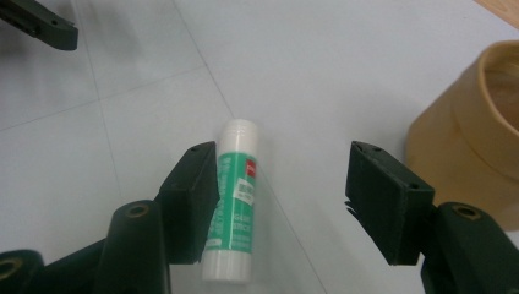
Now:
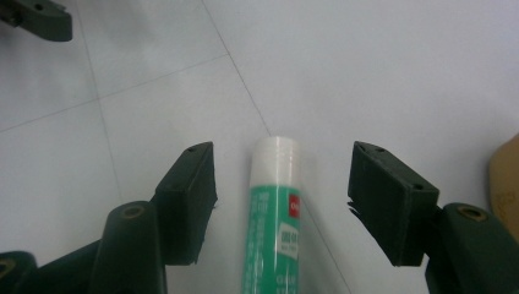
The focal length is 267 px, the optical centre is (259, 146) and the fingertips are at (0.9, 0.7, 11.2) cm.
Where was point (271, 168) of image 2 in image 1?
[232, 141]
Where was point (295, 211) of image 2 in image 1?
[252, 172]
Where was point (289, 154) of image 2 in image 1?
[249, 132]
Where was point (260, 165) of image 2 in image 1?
[225, 140]
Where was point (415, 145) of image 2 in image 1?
[351, 128]
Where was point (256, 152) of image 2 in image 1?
[223, 132]
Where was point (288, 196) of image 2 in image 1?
[245, 161]
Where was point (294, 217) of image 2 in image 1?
[250, 176]
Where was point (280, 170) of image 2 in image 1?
[240, 143]
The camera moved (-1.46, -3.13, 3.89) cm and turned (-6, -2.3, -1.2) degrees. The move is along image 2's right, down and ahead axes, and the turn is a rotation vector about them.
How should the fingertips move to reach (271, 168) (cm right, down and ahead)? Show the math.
Same point in image 1: (232, 141)
Lens distortion: small
Corrected for the turn = (232, 141) rotated by (6, 2.3, 1.2) degrees = (243, 112)
Disparity in y = 112 - 168 = -56 px
Pixels from centre = 112 - 146 = -34 px
Depth = (focal length · move down - pixels from centre · move ahead) / disparity = (267 · (-3.13) - (-34) · 3.89) / (-56) = (-835.71 - (-132.26)) / (-56) = -703.45 / (-56) = 12.6 cm
Right of the camera = (x - centre x) · depth / focal length = (271 - 259) · 12.6 / 267 = 0.6 cm
Down from the camera = (y - centre y) · depth / focal length = (168 - 146) · 12.6 / 267 = 1.0 cm
From the fingertips = (right, down, depth) - fingertips = (0.6, 1.0, 12.6) - (0.9, 0.7, 11.2) = (-0.3, 0.3, 1.4) cm
Between the fingers? maybe
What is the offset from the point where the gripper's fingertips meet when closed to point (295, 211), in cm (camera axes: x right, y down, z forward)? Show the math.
Same point in image 1: (252, 172)
Lens distortion: small
Corrected for the turn = (252, 172) rotated by (6, 2.3, 1.2) degrees = (262, 144)
Disparity in y = 144 - 211 = -67 px
Pixels from centre = 144 - 146 = -2 px
Depth = (focal length · move down - pixels from centre · move ahead) / disparity = (267 · (-3.13) - (-2) · 3.89) / (-67) = (-835.71 - (-7.78)) / (-67) = -827.93 / (-67) = 12.4 cm
Right of the camera = (x - centre x) · depth / focal length = (295 - 259) · 12.4 / 267 = 1.7 cm
Down from the camera = (y - centre y) · depth / focal length = (211 - 146) · 12.4 / 267 = 3.0 cm
From the fingertips = (right, down, depth) - fingertips = (1.7, 3.0, 12.4) - (0.9, 0.7, 11.2) = (0.8, 2.3, 1.2) cm
Between the fingers? no
